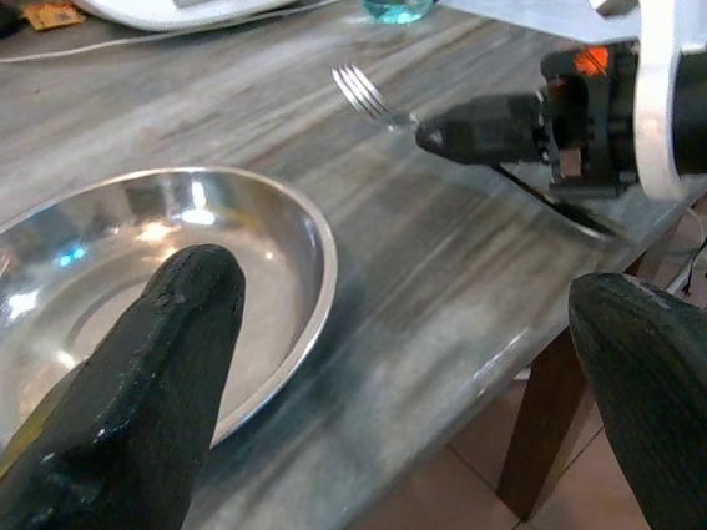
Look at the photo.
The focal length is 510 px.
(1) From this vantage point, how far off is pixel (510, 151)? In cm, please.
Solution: 21.8 cm.
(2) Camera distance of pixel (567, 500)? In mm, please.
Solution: 807 mm.
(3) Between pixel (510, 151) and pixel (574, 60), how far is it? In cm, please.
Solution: 4.7 cm.
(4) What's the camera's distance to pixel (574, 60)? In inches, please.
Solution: 7.1 in.
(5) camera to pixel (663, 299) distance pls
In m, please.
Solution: 0.079 m.
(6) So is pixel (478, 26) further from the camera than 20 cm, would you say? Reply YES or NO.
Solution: YES.
